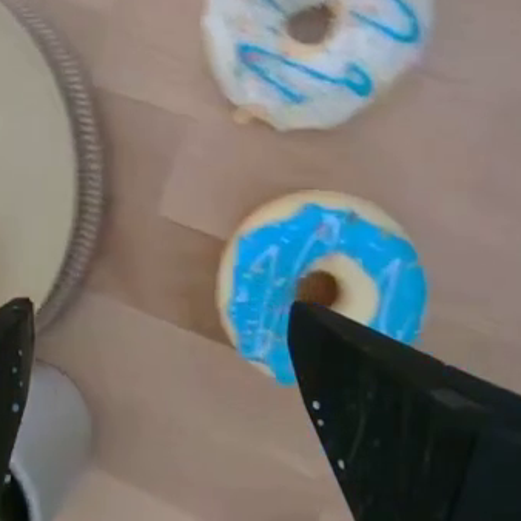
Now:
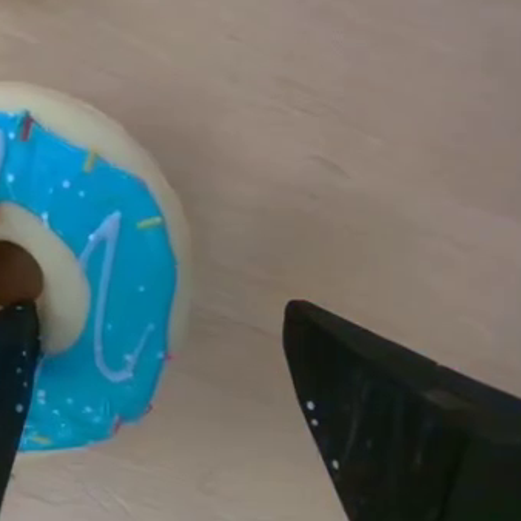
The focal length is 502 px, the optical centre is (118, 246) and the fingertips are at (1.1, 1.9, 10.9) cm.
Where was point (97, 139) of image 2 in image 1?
[388, 223]
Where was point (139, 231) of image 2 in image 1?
[413, 270]
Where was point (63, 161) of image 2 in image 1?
[371, 233]
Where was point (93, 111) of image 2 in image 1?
[377, 206]
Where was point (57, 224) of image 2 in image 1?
[365, 264]
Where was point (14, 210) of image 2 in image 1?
[341, 257]
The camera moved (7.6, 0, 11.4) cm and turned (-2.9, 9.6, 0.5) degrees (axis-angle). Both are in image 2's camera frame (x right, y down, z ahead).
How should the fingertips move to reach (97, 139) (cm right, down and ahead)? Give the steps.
In image 1: (388, 223)
Lens distortion: small
Corrected for the turn = (388, 223) rotated by (2.9, -9.6, -0.5) degrees = (288, 198)
Shift in x = 288 - 97 = 191 px
Pixels from centre = 288 - 118 = 170 px
Depth = (focal length × move right - pixels from centre × move ahead) / shift = (502 × 7.6 - 170 × 11.4) / 191 = (3815.2 - 1938) / 191 = 1877.2 / 191 = 9.8 cm
Right of the camera = (x - centre x) × depth / focal length = (97 - 118) × 9.8 / 502 = -0.4 cm
Down from the camera = (y - centre y) × depth / focal length = (139 - 246) × 9.8 / 502 = -2.1 cm
Offset = (right, down, depth) - fingertips = (-0.4, -2.1, 9.8) - (1.1, 1.9, 10.9) = (-1.5, -4.0, -1.1) cm
Between the fingers? no
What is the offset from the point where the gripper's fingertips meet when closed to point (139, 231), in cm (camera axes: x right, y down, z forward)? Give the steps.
In image 1: (413, 270)
Lens distortion: small
Corrected for the turn = (413, 270) rotated by (2.9, -9.6, -0.5) degrees = (309, 242)
Shift in x = 309 - 139 = 170 px
Pixels from centre = 309 - 118 = 191 px
Depth = (focal length × move right - pixels from centre × move ahead) / shift = (502 × 7.6 - 191 × 11.4) / 170 = (3815.2 - 2177.4) / 170 = 1637.8 / 170 = 9.6 cm
Right of the camera = (x - centre x) × depth / focal length = (139 - 118) × 9.6 / 502 = 0.4 cm
Down from the camera = (y - centre y) × depth / focal length = (231 - 246) × 9.6 / 502 = -0.3 cm
Offset = (right, down, depth) - fingertips = (0.4, -0.3, 9.6) - (1.1, 1.9, 10.9) = (-0.7, -2.2, -1.3) cm
Between the fingers? no
